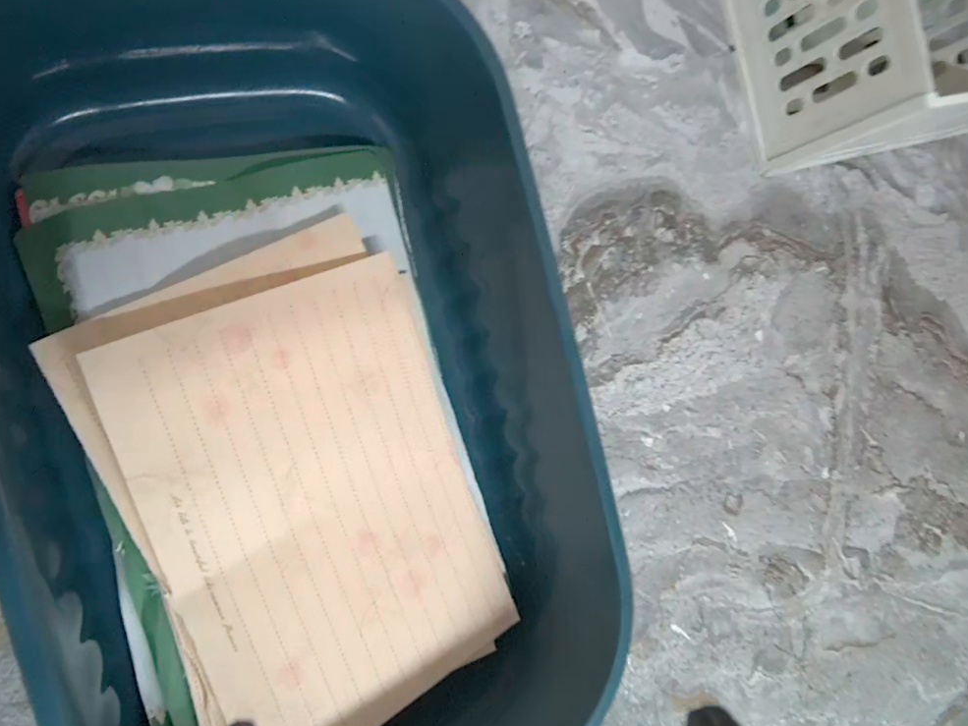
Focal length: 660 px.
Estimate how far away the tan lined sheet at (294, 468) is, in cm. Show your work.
True span ≈ 14.6 cm
Edge pixels: (234, 300), (385, 720)
Span in the image = √((385 - 234)² + (720 - 300)²) = 446 px
Distance = focal length · true span / span in the image = 660 · 14.6 / 446 = 21.6 cm
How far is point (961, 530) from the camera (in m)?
0.421
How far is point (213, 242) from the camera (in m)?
0.229
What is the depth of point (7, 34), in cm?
16.9
